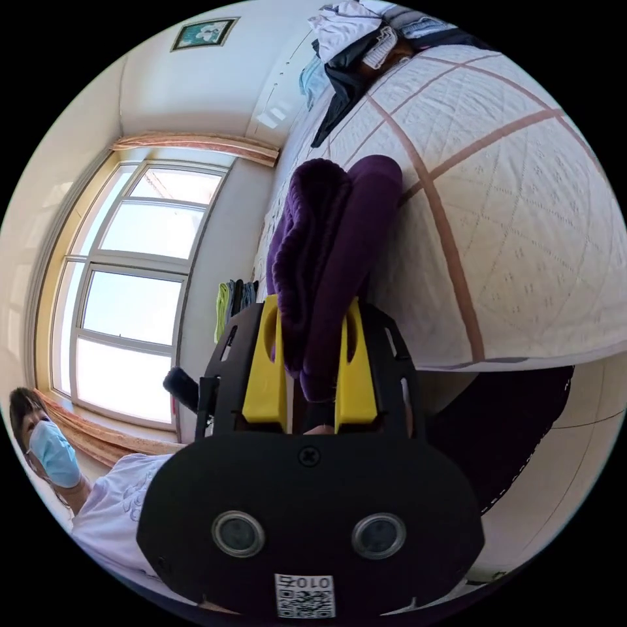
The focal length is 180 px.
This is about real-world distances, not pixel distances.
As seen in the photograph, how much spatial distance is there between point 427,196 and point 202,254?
4.749 ft

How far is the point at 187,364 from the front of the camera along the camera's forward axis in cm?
103.6

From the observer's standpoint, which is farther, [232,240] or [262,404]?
[232,240]

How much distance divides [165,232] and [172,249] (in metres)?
0.21

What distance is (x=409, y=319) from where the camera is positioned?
0.15 metres

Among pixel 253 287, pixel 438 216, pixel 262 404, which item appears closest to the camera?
pixel 262 404

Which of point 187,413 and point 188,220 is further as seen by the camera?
point 188,220

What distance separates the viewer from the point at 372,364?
2.98 inches

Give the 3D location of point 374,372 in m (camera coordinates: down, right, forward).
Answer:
(0.022, 0.025, 0.073)

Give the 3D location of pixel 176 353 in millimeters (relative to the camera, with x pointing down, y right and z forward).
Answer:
(226, -933, 1014)

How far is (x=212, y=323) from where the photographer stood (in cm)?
113.9

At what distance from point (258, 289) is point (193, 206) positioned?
1277 millimetres

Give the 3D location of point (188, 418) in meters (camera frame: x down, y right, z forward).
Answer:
(0.662, -0.855, 0.955)

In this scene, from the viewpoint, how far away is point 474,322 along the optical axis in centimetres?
10.4

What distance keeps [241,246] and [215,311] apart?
1.743ft

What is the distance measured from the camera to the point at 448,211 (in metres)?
0.10

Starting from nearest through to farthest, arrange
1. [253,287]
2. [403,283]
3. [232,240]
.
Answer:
[403,283] < [253,287] < [232,240]

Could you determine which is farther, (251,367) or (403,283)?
(403,283)

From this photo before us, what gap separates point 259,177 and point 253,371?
195.5 centimetres

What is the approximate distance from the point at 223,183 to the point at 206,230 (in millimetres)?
543

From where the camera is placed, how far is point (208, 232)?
46.56 inches

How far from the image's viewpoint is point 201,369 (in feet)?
3.51

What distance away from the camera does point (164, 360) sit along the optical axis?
1.07 metres
